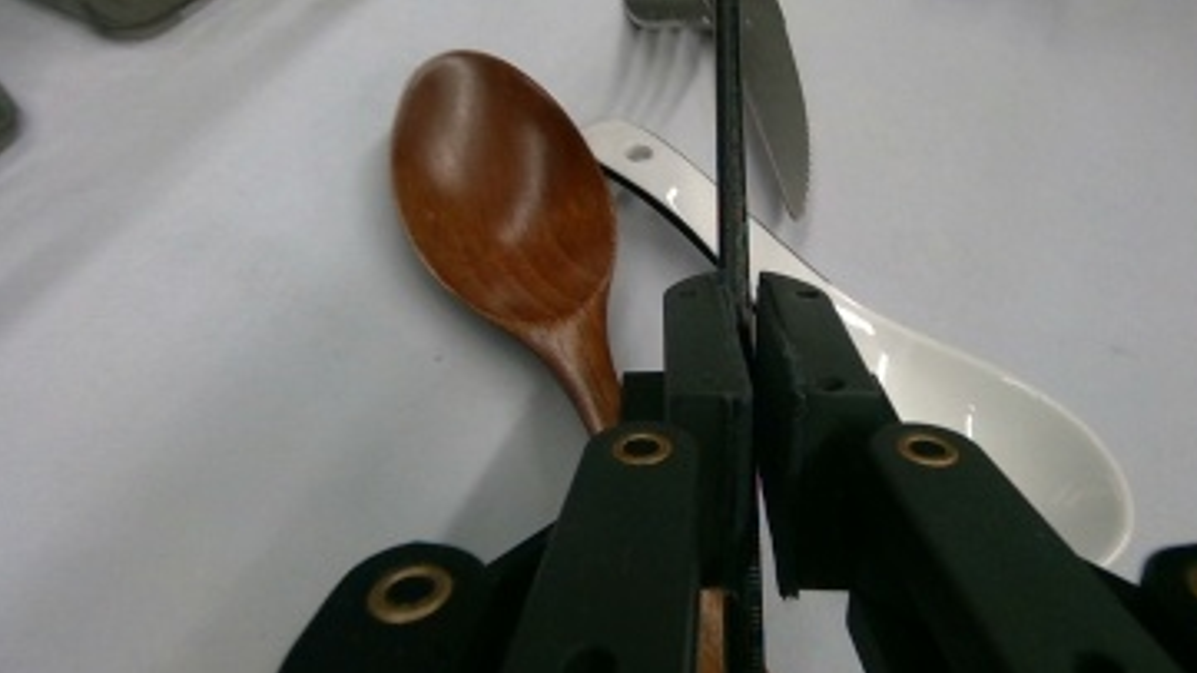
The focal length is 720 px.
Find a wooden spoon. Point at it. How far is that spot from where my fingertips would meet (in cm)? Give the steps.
Where the fingertips would meet: at (737, 335), depth ~ 11.4 cm
Wooden spoon: at (508, 217), depth ~ 14.6 cm
Forward = object depth - fingertip depth = 14.6 - 11.4 = 3.2 cm
Right of the fingertips ~ -4.3 cm
Down from the fingertips ~ -2.2 cm
Straight-line distance = sqrt(forward**2 + right**2 + down**2) = sqrt(3.2**2 + (-4.3)**2 + (-2.2)**2) = 5.8 cm
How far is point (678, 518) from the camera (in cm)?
6.2
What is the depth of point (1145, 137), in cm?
21.3
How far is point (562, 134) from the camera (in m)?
0.156
